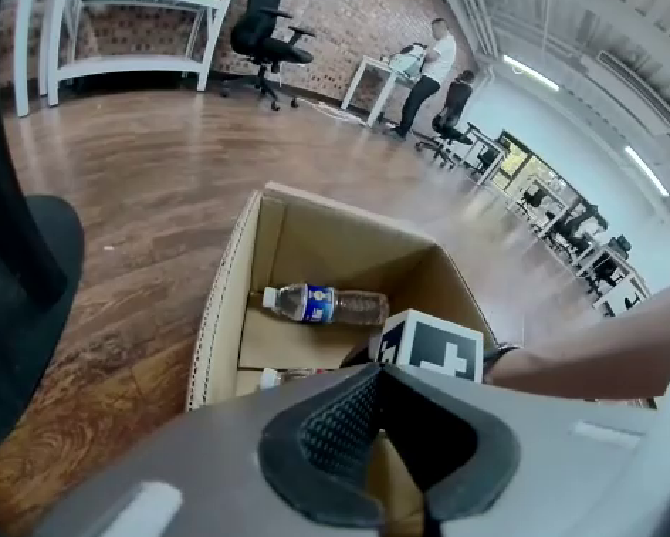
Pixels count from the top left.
Input: Kindly provide the distance between pixel (410, 250) and pixel (227, 249). Give it in centimetres. Digits only.
Output: 28
Input: What distance separates pixel (432, 66) from the camera (centimetres)? Digits only.
Output: 173
Input: Checking: how far is pixel (331, 111) from my camera right now (centimetres)? Digits only.
Output: 201
Input: Is pixel (410, 250) more than 10 cm from where the picture was taken? Answer yes or no.
Output: Yes.
Input: distance from camera to pixel (318, 242) (centimetres)? Digits only.
Output: 31
Input: I want to know how far pixel (503, 114) is from the camera. Give it in centimetres. Digits only.
Output: 330
Input: What's the depth to pixel (374, 73) (centimetres)? Digits only.
Output: 233
